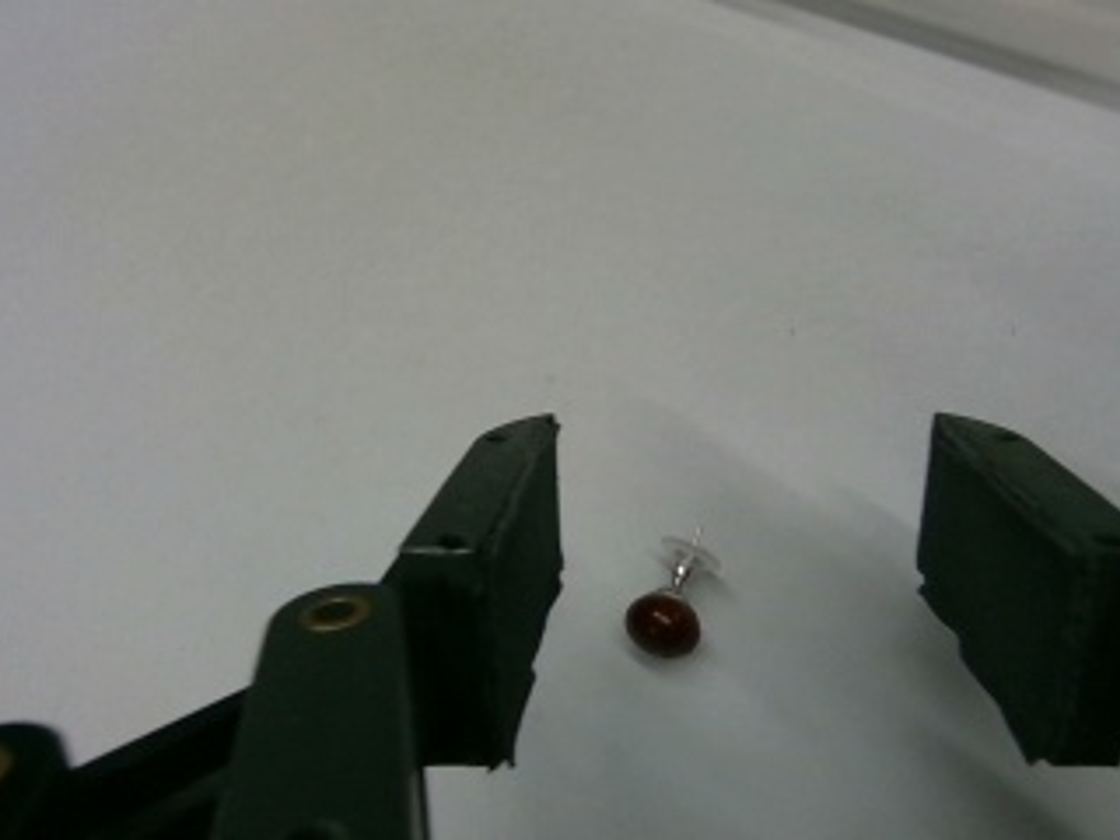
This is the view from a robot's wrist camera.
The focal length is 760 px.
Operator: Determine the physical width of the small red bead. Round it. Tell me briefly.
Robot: 1 cm, roughly.
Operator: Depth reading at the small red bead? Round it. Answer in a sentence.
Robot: The depth is 12 cm.
